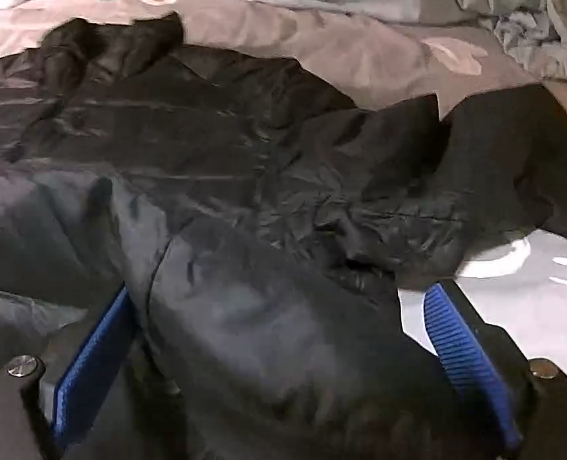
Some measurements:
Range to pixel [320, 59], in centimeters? 44.8 centimeters.
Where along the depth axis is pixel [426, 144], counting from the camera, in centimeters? 27.6 centimeters.
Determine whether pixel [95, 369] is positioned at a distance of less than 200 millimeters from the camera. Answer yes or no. yes
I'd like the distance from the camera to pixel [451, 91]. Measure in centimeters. Estimated at 42.6 centimeters.
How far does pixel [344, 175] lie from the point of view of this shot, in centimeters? That's 25.5 centimeters.
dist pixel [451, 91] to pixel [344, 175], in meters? I get 0.260 meters.
